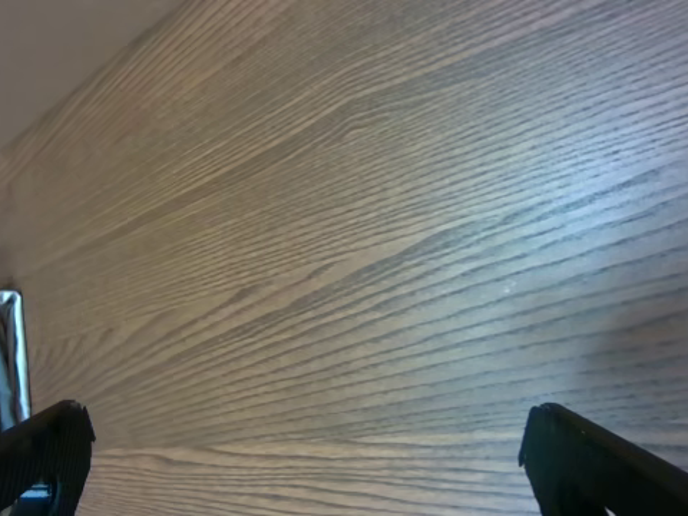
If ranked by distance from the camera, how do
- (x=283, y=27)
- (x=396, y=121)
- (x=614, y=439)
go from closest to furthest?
(x=614, y=439) < (x=396, y=121) < (x=283, y=27)

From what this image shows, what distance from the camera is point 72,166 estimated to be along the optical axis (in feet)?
1.55

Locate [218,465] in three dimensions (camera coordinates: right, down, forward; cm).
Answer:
(-10.4, 17.1, 37.7)

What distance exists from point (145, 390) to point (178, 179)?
0.649 feet

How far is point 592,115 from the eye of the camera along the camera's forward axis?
0.819 feet

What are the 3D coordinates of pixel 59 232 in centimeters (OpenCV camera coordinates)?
(-31.3, -2.8, 48.6)

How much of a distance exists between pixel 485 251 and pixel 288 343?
0.15 m

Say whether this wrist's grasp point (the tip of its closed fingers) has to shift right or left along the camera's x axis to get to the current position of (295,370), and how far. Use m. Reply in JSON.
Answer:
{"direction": "left", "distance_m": 0.028}

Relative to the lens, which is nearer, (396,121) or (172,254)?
(396,121)

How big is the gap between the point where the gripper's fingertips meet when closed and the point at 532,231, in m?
0.21

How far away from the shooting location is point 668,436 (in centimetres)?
23.7

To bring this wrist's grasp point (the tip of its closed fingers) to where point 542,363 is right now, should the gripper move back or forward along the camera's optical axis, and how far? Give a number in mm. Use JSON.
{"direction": "forward", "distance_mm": 168}

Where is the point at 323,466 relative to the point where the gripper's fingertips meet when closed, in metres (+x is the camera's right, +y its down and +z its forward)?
(-0.007, 0.113, 0.235)

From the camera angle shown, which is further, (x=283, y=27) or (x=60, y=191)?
(x=60, y=191)

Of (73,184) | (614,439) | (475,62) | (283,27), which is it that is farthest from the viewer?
(73,184)

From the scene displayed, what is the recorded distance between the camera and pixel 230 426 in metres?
0.37

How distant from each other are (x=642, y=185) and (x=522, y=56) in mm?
94

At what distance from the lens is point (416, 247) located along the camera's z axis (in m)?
0.30

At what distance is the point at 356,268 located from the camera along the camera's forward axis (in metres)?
0.32

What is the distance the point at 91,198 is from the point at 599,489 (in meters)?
0.50

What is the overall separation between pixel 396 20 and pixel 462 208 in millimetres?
129

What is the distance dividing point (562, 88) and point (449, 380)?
0.18 metres

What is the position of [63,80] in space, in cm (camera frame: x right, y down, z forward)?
(-28.6, -18.1, 44.8)

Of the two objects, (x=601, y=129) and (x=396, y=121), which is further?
(x=396, y=121)

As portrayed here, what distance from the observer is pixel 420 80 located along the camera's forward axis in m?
0.29

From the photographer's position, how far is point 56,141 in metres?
0.49

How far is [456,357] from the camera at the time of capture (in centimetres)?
28.4
